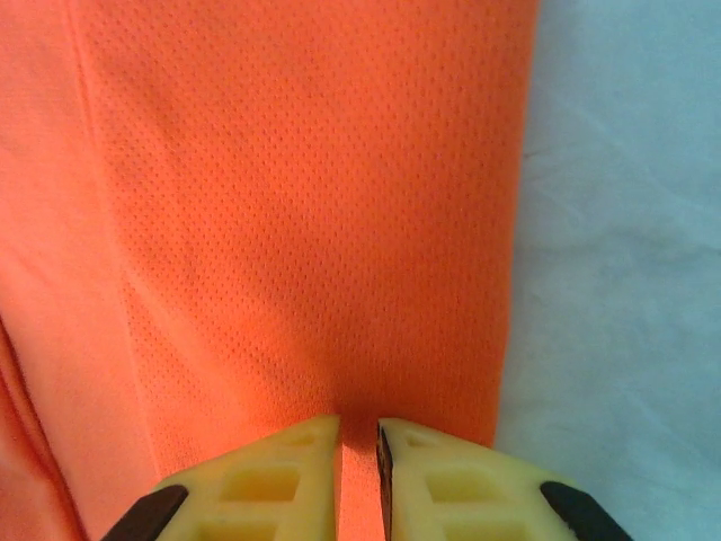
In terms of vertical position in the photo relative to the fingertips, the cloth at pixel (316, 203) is further up.
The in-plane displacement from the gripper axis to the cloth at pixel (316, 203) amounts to 9 mm left and 48 mm up.
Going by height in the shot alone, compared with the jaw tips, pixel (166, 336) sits higher.
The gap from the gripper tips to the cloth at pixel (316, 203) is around 50 mm.
